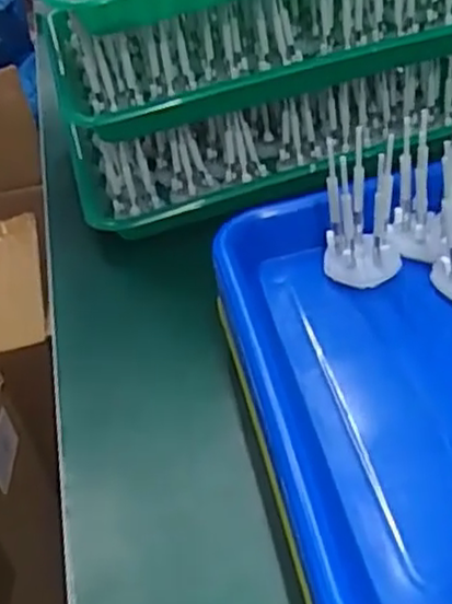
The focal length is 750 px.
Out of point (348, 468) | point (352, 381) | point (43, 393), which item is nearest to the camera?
point (348, 468)

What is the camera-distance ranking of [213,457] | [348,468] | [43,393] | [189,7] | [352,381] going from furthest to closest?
[43,393] → [189,7] → [213,457] → [352,381] → [348,468]

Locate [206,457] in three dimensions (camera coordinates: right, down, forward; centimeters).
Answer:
(-1.0, 8.0, 39.8)

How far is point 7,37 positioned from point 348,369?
0.891 meters

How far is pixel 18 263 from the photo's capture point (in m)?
0.850

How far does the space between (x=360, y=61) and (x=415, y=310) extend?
0.208 metres

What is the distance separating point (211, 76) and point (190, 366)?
0.673ft

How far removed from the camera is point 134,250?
20.83 inches

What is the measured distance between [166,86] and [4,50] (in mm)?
654

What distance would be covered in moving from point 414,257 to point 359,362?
70 millimetres

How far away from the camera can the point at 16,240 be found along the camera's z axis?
2.835 feet

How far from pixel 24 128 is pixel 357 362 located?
2.524ft

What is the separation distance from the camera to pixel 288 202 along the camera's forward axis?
0.409m

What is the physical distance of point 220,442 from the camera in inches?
15.69

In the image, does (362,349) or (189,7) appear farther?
(189,7)

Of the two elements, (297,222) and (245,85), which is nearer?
(297,222)

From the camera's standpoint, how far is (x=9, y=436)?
741 mm

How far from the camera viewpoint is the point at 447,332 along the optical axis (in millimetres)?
354

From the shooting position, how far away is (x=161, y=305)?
488 millimetres

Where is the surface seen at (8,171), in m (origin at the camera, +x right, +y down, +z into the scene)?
(-0.310, -0.187, 1.069)

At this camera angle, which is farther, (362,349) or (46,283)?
(46,283)

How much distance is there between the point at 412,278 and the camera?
381mm

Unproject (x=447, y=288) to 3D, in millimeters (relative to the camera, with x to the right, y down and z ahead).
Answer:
(108, -7, 361)
